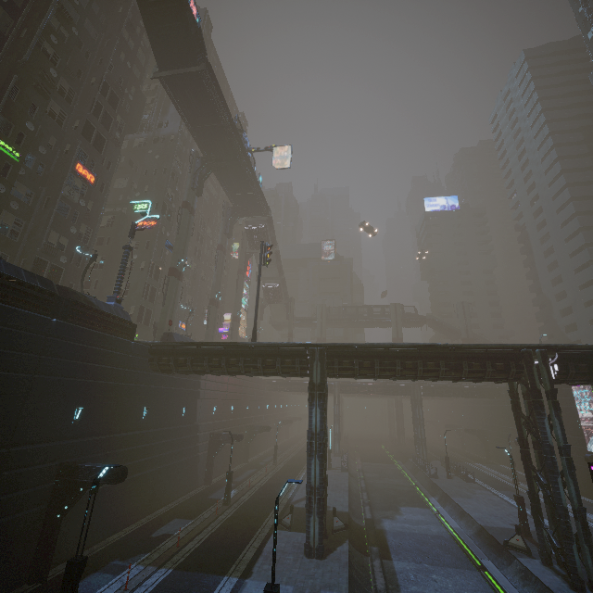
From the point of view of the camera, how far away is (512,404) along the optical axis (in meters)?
20.0

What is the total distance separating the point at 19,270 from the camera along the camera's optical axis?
14.5 metres

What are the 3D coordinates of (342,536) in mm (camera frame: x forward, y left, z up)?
(19812, -3065, -16067)

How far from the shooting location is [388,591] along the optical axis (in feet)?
48.7

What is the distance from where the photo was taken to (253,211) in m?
49.8

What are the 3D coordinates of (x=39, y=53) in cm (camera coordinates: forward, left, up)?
(2453, 2127, 2012)

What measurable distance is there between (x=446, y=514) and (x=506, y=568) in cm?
803

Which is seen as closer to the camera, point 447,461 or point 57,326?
point 57,326

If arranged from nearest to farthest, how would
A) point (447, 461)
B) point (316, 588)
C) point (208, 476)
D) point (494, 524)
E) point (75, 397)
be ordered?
point (316, 588), point (75, 397), point (494, 524), point (208, 476), point (447, 461)

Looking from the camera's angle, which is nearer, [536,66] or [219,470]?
[219,470]

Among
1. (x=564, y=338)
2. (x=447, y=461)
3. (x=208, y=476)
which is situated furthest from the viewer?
(x=564, y=338)

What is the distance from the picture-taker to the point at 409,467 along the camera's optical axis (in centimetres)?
4712

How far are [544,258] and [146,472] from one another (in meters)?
73.2

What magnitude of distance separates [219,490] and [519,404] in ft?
87.8

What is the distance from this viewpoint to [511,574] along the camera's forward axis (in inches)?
687

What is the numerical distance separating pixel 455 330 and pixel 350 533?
54.1 metres

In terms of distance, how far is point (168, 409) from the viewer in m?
25.0

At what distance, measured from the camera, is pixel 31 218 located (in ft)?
82.2

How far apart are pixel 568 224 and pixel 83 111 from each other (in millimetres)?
72557

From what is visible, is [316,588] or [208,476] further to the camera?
[208,476]

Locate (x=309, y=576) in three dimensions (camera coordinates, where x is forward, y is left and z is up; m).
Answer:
(15.13, -0.69, -14.31)

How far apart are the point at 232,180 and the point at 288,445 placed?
167ft

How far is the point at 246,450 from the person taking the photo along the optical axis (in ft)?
138
